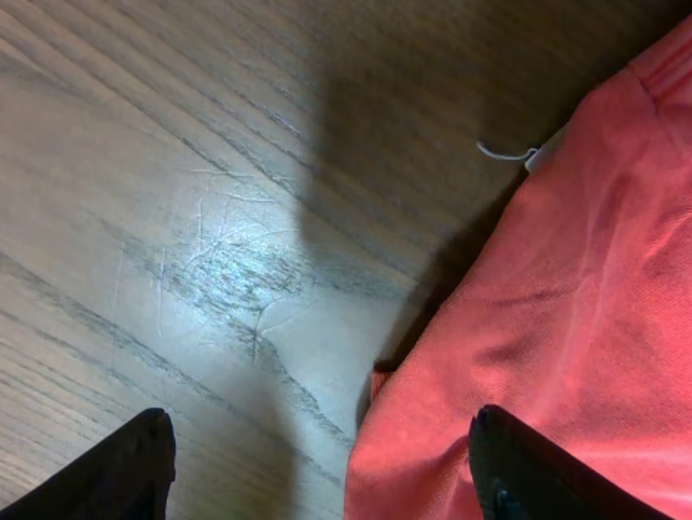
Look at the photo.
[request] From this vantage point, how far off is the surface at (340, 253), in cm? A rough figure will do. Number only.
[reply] 16
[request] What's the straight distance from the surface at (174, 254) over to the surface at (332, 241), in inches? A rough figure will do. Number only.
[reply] 2
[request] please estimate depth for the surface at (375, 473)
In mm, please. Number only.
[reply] 180
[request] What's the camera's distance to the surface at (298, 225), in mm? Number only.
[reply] 156
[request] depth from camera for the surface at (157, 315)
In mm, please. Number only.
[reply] 167
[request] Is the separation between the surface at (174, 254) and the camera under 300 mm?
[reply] yes
